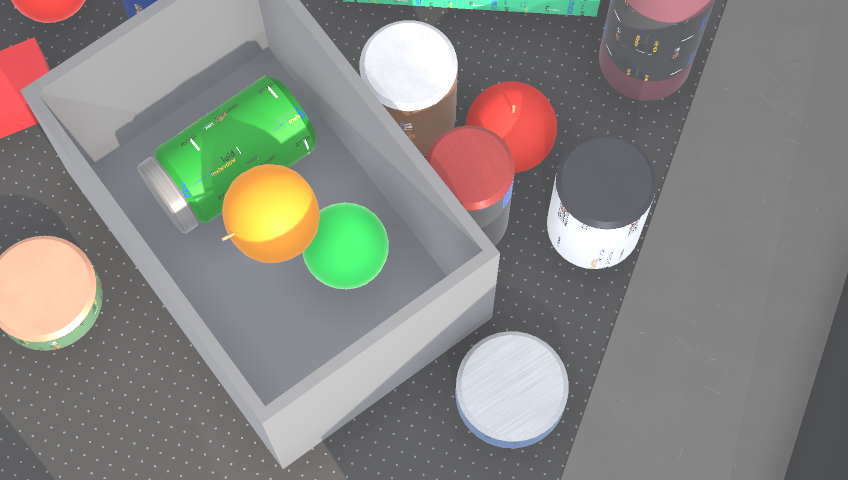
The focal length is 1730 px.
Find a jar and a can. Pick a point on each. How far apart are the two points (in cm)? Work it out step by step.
Jar: pixel (226, 151), depth: about 132.1 cm
Can: pixel (511, 389), depth: about 130.1 cm
Gap in the image plane: about 28.1 cm
Depth gap = 132.1 - 130.1 = 2.0 cm
Straight-line distance = sqrt(gap in the image plane^2 + depth gap^2) = sqrt(28.1^2 + 2.0^2) = 28.2 cm
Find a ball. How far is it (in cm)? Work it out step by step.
Pixel: (347, 246)
Edges: (330, 286), (365, 208)
Apparent size = sqrt((365 - 330)^2 + (286 - 208)^2) = 85 px
Physical size: about 6.5 cm
Depth = focal length * physical size / apparent size = 1730 * 6.5 / 85 = 132.3 cm
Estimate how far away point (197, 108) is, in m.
1.406
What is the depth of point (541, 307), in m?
1.357
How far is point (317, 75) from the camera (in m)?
1.318
